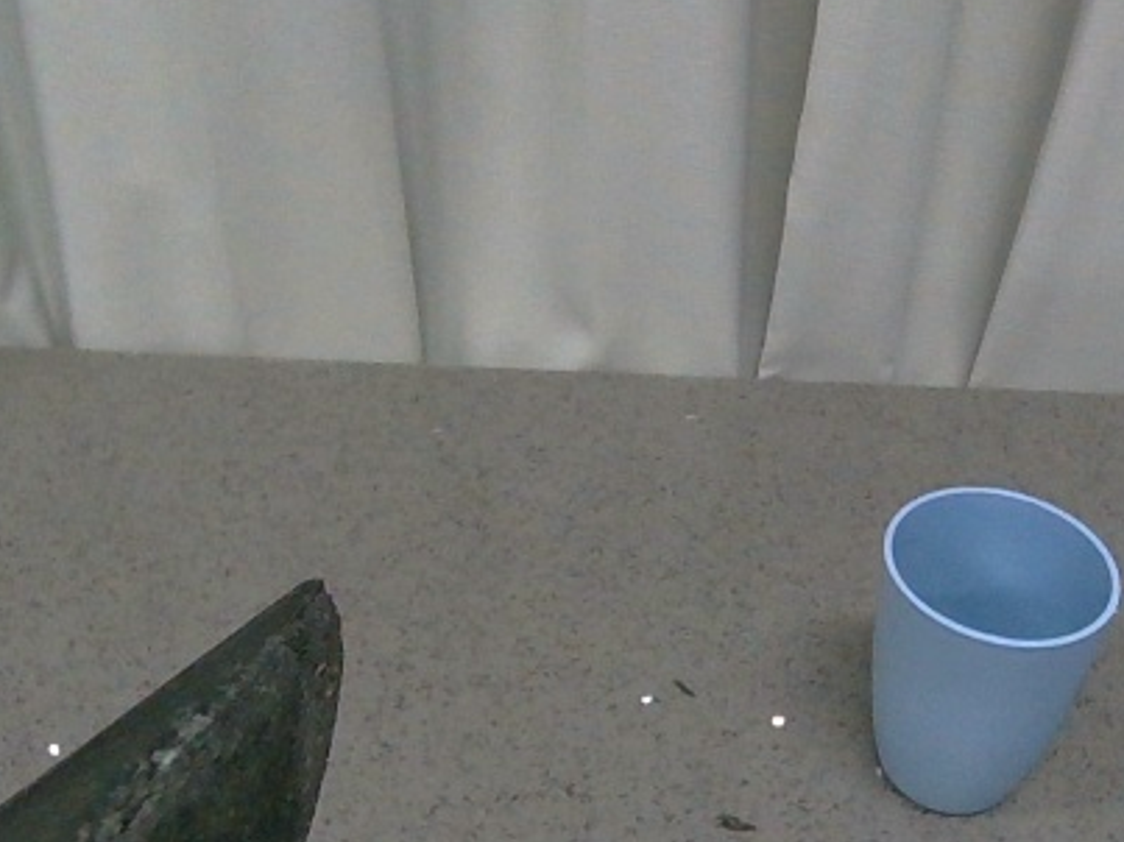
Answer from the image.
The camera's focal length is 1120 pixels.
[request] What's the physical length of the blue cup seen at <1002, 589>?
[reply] That's around 11.6 cm.
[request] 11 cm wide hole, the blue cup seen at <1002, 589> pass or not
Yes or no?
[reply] yes
